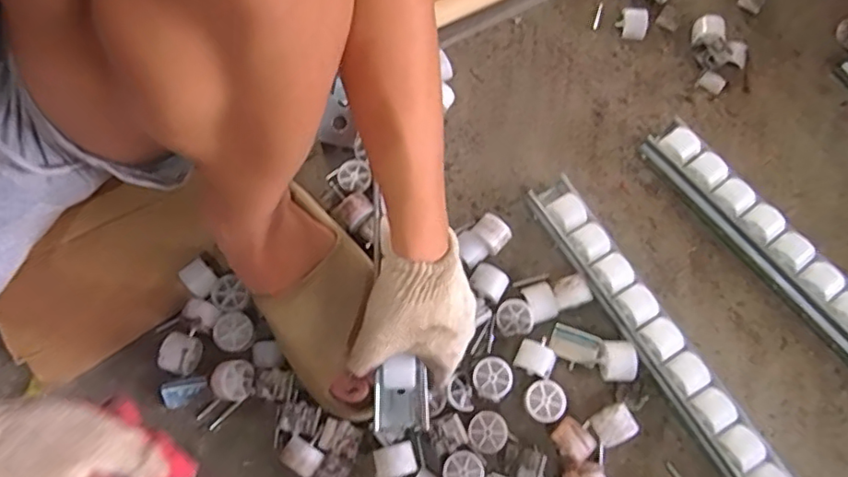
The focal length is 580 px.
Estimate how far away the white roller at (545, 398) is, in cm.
52.8
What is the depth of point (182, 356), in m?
0.520
